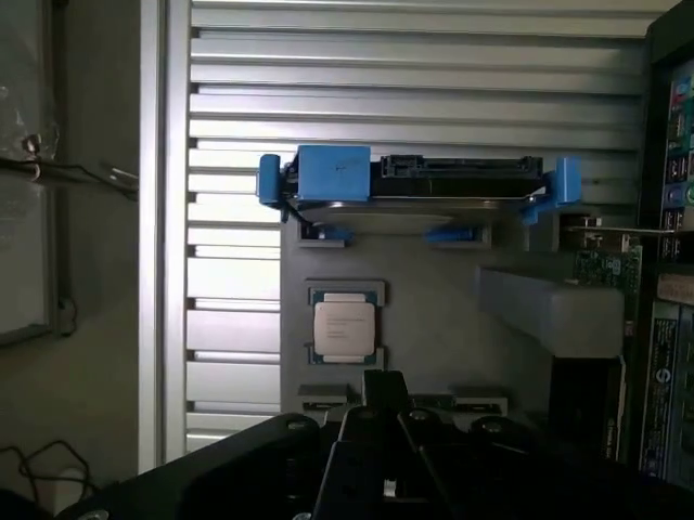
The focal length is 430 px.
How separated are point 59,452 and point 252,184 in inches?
50.35

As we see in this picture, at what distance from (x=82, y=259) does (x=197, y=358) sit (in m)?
1.020

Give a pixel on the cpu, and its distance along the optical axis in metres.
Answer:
[344,325], 0.297 metres

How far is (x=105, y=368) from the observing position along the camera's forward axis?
1162mm

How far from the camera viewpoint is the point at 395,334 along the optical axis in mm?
310

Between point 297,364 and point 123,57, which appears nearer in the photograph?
point 297,364

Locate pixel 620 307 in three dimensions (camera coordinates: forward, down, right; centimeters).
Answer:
(17.0, 1.7, 11.0)

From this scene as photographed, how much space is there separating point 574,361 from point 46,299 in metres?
1.205

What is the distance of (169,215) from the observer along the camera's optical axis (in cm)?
31.8

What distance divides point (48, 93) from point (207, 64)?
1018 mm

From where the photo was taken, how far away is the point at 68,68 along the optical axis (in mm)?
1107

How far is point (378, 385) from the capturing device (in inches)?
5.62

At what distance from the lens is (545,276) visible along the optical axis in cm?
30.2

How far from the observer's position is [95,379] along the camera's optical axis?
1165 mm

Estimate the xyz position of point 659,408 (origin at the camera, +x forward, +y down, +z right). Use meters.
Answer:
(0.297, 0.101, 0.221)

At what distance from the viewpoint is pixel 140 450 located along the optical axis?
1.069ft

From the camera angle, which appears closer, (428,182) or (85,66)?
(428,182)

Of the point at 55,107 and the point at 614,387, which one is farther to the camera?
the point at 55,107
